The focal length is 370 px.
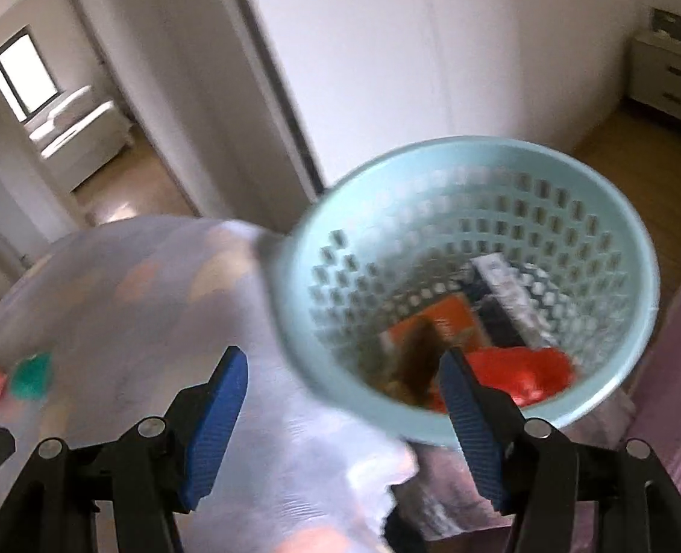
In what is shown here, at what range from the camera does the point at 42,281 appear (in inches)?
13.82

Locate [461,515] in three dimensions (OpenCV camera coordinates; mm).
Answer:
(136, 272, 341)

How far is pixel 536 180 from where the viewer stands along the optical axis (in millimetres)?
287

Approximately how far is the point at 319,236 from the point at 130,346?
6.82 inches

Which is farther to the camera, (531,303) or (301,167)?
(301,167)

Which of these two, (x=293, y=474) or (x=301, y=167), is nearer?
(x=293, y=474)

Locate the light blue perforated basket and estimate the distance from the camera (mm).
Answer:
(474, 175), 320 mm

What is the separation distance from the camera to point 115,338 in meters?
0.256

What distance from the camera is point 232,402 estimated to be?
100 millimetres

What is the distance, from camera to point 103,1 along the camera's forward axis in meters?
0.609

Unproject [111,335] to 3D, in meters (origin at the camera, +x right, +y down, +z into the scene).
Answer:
(-0.188, 0.049, 0.260)

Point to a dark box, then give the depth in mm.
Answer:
(504, 308), 329 mm

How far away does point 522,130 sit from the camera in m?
0.945

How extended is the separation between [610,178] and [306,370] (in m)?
1.422

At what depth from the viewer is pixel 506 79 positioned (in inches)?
31.08

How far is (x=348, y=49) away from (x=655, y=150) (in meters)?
1.471

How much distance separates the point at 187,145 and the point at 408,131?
671 millimetres

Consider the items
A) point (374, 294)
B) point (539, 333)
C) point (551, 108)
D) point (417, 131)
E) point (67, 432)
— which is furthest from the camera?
point (551, 108)

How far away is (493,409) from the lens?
0.081m

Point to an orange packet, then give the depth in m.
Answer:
(450, 323), 0.367 m

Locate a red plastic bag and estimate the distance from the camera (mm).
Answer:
[522, 380], 240 mm
